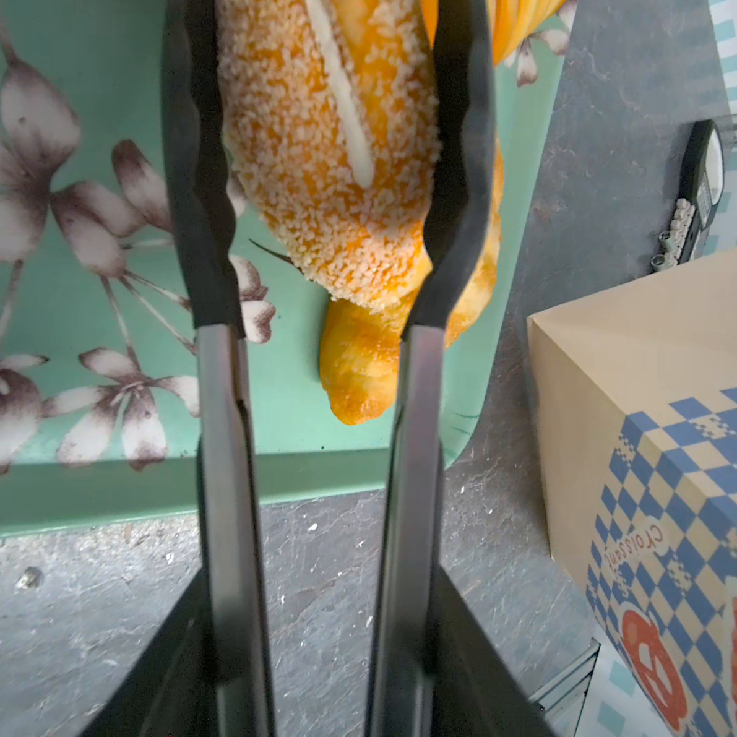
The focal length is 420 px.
**Question:** Cutting a taut straight cable from the camera to each object, which object, the roll @ (358, 374) or the speckled loaf @ (327, 156), gets the shorter cable?
[A] the roll
[B] the speckled loaf
**Answer:** [B]

**Question:** Would a stick that only spans the distance from the camera to the roll @ (358, 374) be long enough to touch the speckled loaf @ (327, 156) from the camera?
[A] no
[B] yes
**Answer:** [B]

**Question:** If the robot must leave behind whichever item appears nearer the bottom of the photo, which of the roll @ (358, 374) or the speckled loaf @ (327, 156) does it take?
[A] the speckled loaf
[B] the roll
**Answer:** [A]

